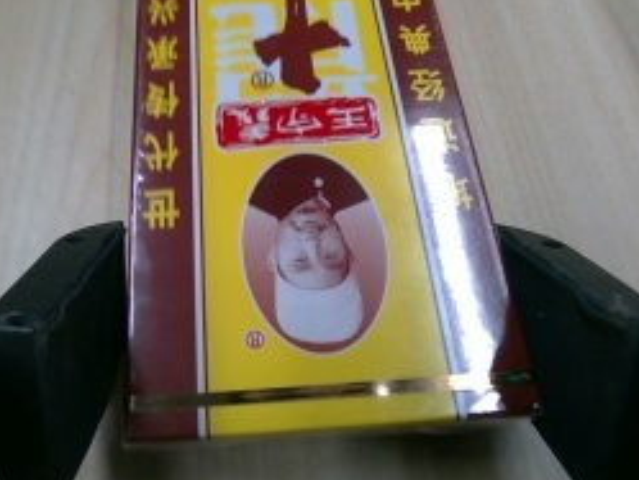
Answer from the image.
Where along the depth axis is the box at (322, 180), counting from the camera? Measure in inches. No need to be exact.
3 in
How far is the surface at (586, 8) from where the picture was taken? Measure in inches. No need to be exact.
6 in
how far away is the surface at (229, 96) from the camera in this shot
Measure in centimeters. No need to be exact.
9 cm
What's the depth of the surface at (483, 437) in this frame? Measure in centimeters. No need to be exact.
10 cm
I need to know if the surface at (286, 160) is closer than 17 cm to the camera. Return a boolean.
True
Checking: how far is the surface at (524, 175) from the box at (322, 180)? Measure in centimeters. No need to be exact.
6 cm
